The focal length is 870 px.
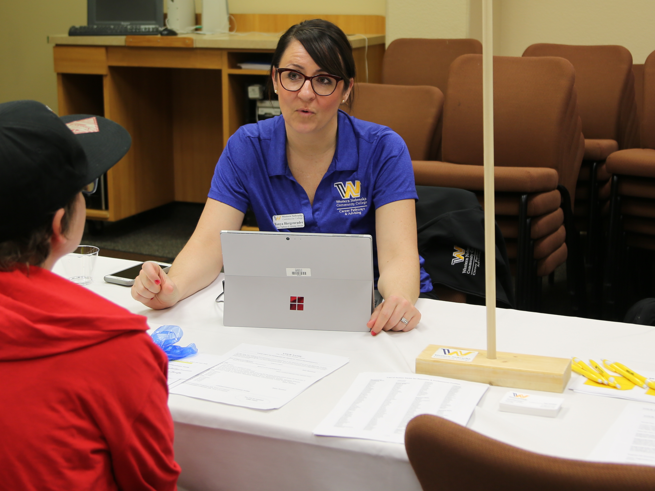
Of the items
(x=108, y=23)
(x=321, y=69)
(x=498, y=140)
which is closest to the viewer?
(x=321, y=69)

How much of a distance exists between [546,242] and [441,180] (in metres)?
0.43

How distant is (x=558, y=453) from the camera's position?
3.86 feet

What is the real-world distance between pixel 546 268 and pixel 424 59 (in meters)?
1.49

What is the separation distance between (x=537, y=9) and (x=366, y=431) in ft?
13.2

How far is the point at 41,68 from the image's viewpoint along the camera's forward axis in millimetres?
5674

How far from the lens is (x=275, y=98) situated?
4520mm

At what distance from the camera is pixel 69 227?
1.07m

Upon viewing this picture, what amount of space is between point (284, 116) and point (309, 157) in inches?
4.5

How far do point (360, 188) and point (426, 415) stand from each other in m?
1.06

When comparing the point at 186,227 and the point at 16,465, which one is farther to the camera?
the point at 186,227

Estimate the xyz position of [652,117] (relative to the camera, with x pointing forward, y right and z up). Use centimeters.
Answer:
(343, 130, 51)

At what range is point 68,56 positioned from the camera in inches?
181

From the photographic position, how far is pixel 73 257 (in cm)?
205

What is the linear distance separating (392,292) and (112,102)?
3.26m

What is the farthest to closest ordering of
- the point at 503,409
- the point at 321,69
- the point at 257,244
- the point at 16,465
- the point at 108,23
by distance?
1. the point at 108,23
2. the point at 321,69
3. the point at 257,244
4. the point at 503,409
5. the point at 16,465

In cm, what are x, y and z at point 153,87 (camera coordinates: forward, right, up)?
(503, -102, 93)

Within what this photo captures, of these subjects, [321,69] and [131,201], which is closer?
[321,69]

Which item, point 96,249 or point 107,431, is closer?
point 107,431

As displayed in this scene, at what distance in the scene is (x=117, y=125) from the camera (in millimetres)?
1271

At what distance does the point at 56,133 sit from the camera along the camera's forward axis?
0.99 meters

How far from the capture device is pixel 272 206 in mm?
2025

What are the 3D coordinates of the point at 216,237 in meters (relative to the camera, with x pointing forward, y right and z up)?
(1.92, -0.24, 0.02)
